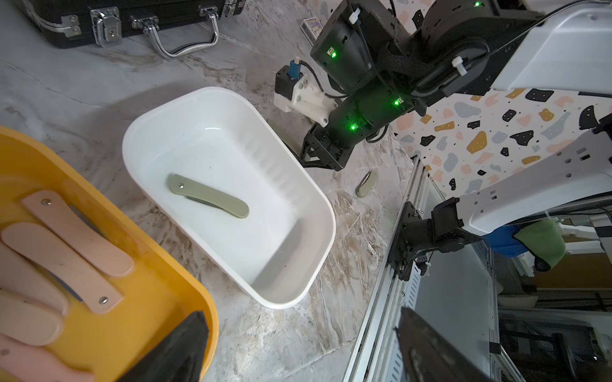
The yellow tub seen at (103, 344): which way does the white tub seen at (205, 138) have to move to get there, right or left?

left

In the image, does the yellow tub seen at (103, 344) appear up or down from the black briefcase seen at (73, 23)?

down

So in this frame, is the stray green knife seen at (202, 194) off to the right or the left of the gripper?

left

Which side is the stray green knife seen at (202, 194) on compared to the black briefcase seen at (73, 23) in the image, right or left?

right

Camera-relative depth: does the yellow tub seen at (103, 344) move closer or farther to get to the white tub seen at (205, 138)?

farther

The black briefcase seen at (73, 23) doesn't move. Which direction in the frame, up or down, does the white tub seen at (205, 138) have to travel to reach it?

up

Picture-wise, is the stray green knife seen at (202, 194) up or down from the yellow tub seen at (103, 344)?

up

